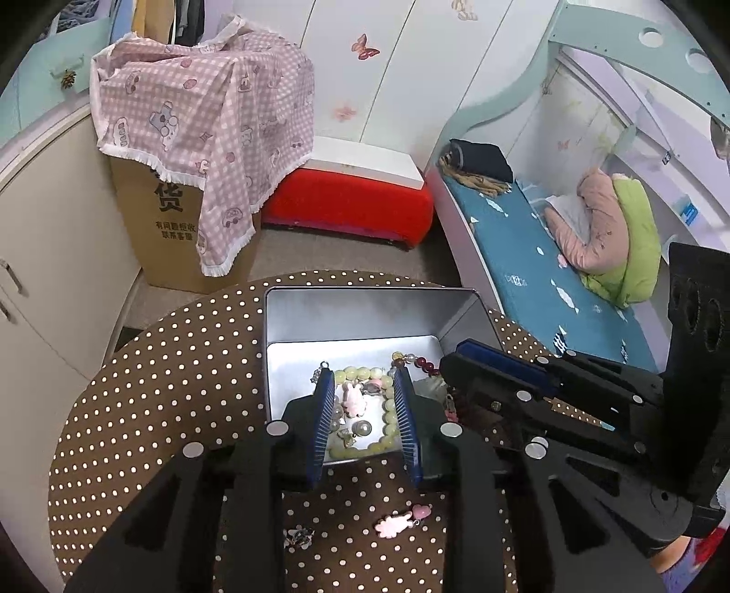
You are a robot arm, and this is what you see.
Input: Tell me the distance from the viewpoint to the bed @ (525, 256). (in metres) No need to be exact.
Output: 0.96 m or so.
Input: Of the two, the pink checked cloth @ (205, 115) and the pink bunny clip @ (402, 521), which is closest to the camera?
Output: The pink bunny clip is closest.
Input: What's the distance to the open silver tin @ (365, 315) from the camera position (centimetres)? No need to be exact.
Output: It's roughly 19 cm from the lens.
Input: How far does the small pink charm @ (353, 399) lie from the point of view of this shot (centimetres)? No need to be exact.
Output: 18 cm from the camera.
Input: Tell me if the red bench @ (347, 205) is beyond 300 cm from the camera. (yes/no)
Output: No.
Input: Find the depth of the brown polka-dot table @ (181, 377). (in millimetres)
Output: Estimated at 164 mm.
